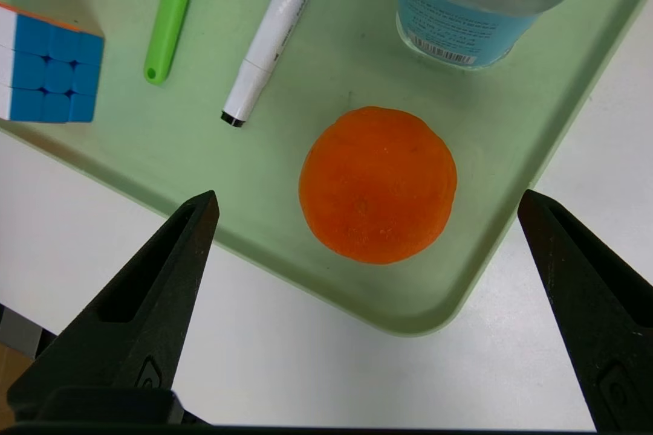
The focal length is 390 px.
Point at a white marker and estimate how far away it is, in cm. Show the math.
Position in the image: (242, 92)
Opposite edges: (247, 51), (275, 65)
Size in the image = √((275 − 247)² + (65 − 51)²) = 31 px
True size ≈ 1.6 cm
Distance = focal length × true size ÷ size in the image = 390 × 1.6 ÷ 31 = 20.1 cm
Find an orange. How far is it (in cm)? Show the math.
Position in the image: (376, 185)
Opposite edges: (353, 258), (402, 112)
Size in the image = √((402 − 353)² + (258 − 112)²) = 154 px
True size ≈ 6.7 cm
Distance = focal length × true size ÷ size in the image = 390 × 6.7 ÷ 154 = 17.0 cm
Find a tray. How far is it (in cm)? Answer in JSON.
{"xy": [159, 148], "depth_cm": 25.7}
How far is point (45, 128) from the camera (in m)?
0.266
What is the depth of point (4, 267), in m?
0.291
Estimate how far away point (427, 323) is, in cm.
24.1
